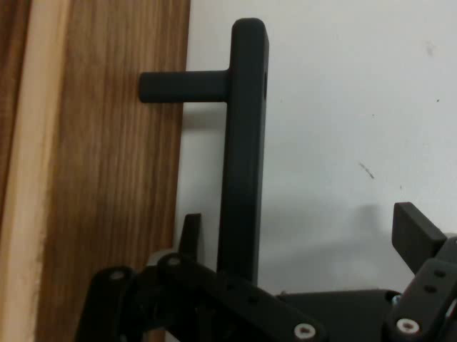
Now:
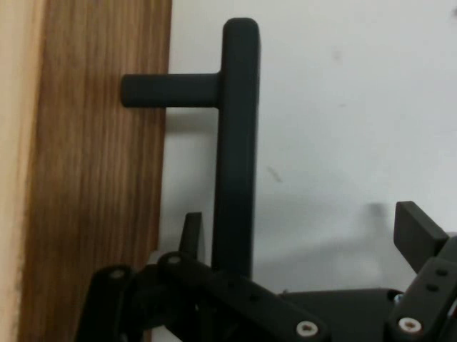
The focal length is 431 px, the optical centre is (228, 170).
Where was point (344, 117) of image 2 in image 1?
[442, 112]
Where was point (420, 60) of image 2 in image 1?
out of view
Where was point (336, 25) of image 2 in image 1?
[431, 20]
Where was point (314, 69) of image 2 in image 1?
[409, 64]
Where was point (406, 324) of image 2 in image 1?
on the gripper
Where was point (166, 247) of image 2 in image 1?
hidden
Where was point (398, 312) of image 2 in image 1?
on the gripper
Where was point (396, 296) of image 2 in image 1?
on the gripper
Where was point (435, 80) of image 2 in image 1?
out of view
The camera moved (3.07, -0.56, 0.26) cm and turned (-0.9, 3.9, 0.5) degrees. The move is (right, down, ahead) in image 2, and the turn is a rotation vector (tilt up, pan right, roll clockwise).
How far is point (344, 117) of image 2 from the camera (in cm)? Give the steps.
Match in image 1: (442, 112)
Lens distortion: small
With the camera's turn undone = (442, 112) rotated by (0.9, -3.9, -0.5) degrees = (406, 105)
Disparity in x = 406 − 344 = 62 px
Pixels from centre = 406 − 228 = 178 px
Depth = (focal length × move right − pixels from centre × move ahead) ÷ disparity = (431 × 3.07 − 178 × 0.26) ÷ 62 = (1323.17 − 46.28) ÷ 62 = 1276.89 ÷ 62 = 20.6 cm
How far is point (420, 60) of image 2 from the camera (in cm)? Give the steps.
Match in image 1: out of view, so can't triangulate
Depth by eye ≈ 20.8 cm
